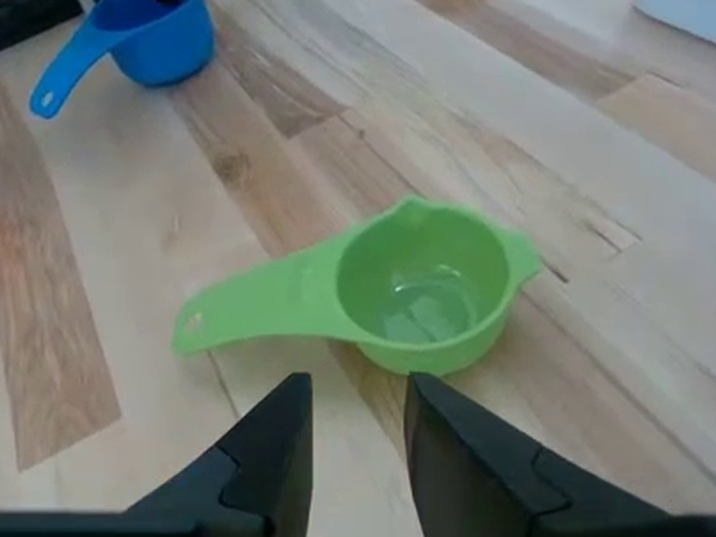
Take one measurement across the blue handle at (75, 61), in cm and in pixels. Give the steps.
Physical size: about 6.7 cm
Edges: (31, 109), (105, 30)
Size in pixels = sqrt((105 - 31)^2 + (109 - 30)^2) = 108 px
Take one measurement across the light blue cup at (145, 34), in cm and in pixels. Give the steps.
Physical size: about 10.2 cm
Edges: (52, 60), (208, 17)
Size in pixels = sqrt((208 - 52)^2 + (60 - 17)^2) = 162 px
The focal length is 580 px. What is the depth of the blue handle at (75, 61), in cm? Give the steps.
Depth = focal length * physical size / size in pixels = 580 * 6.7 / 108 = 36.0 cm
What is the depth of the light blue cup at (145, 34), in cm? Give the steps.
Depth = focal length * physical size / size in pixels = 580 * 10.2 / 162 = 36.5 cm
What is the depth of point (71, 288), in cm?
28.9
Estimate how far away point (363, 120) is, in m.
0.320
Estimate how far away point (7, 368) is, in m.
0.266
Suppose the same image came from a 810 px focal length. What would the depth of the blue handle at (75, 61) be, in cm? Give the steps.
Depth = focal length * physical size / size in pixels = 810 * 6.7 / 108 = 50.2 cm
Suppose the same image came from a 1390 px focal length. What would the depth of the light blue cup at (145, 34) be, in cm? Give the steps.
Depth = focal length * physical size / size in pixels = 1390 * 10.2 / 162 = 87.5 cm
